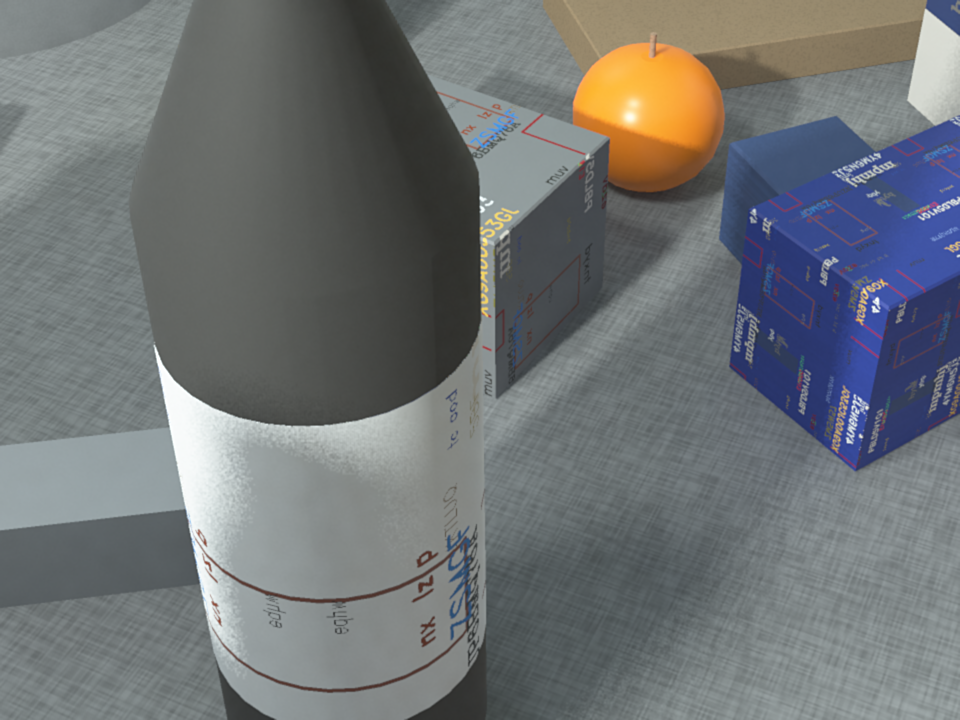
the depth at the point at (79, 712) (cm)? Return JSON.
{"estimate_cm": 46.8}
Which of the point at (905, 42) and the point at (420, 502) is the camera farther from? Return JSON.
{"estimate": "point at (905, 42)"}
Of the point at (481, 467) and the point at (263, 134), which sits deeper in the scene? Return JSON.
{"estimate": "point at (481, 467)"}
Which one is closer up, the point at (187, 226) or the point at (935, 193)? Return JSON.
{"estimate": "point at (187, 226)"}
